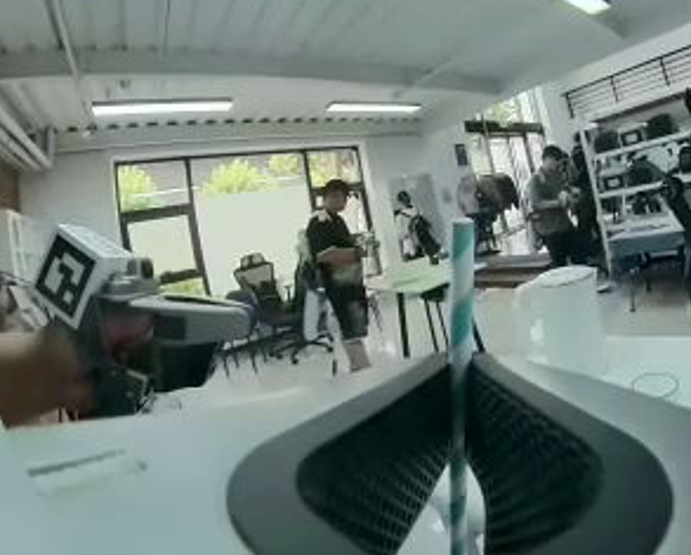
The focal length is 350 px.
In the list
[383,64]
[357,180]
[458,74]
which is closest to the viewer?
[383,64]

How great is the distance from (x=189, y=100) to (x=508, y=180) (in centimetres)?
452.2

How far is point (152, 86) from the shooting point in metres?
3.15

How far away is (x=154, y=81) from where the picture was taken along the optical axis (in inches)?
110.76

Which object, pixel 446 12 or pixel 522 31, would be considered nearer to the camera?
pixel 446 12

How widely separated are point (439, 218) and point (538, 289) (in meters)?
4.87

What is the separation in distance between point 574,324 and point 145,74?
3.32 metres

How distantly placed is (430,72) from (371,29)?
110.5cm

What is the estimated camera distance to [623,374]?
645mm

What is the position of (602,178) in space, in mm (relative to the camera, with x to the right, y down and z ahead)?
(2611, -940, 2930)

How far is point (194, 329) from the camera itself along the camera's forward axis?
1.046 ft

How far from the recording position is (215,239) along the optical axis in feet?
16.78

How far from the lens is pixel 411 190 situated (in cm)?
525.1

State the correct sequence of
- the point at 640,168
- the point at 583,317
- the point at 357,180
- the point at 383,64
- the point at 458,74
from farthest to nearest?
1. the point at 357,180
2. the point at 458,74
3. the point at 383,64
4. the point at 640,168
5. the point at 583,317

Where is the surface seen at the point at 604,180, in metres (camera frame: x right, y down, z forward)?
(2.650, -0.918, 2.941)

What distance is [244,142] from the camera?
5.01m

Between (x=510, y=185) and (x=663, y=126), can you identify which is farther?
(x=510, y=185)

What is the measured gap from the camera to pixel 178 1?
1944 millimetres

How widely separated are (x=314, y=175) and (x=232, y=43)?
9.590 feet

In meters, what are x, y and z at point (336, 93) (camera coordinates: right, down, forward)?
(-0.219, -2.245, 4.164)

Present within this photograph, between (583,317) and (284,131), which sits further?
(284,131)

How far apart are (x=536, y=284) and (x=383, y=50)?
3.21 m

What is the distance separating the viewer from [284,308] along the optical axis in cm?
472.4
